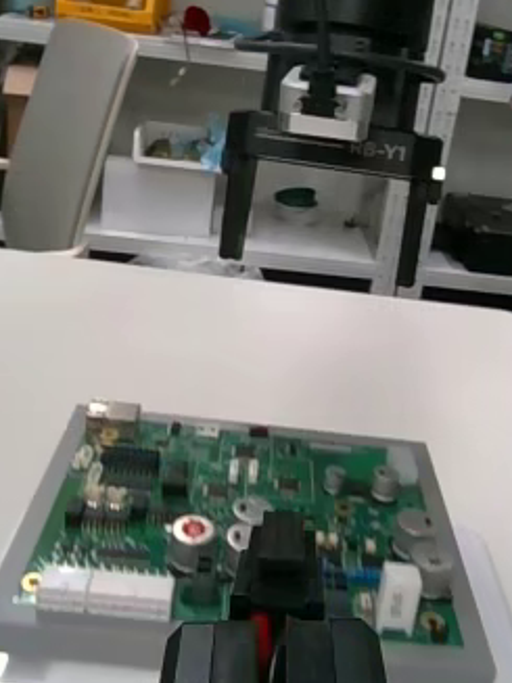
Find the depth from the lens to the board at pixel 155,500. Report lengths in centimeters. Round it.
38 centimeters, roughly.
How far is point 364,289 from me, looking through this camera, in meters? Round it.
It's 2.87 meters away.
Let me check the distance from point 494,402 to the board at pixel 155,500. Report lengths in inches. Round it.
About 21 inches apart.
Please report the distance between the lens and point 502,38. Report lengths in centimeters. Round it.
Somewhere near 238 centimeters.
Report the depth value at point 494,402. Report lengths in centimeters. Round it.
Around 83 centimeters.
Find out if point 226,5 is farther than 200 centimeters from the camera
yes
